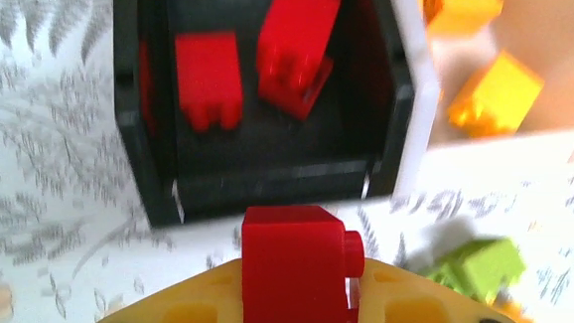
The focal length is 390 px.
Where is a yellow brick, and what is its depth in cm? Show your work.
Location: (492, 105)
Opposite edges: (471, 135), (521, 62)
Apparent size = sqrt((521 - 471)^2 + (135 - 62)^2) = 88 px
Physical size: about 5.1 cm
Distance = focal length * physical size / apparent size = 390 * 5.1 / 88 = 22.6 cm
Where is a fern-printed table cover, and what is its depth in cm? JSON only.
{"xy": [68, 252], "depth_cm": 19.9}
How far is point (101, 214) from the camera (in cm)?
20.6
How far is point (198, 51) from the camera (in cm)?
20.0
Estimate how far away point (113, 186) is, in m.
0.211
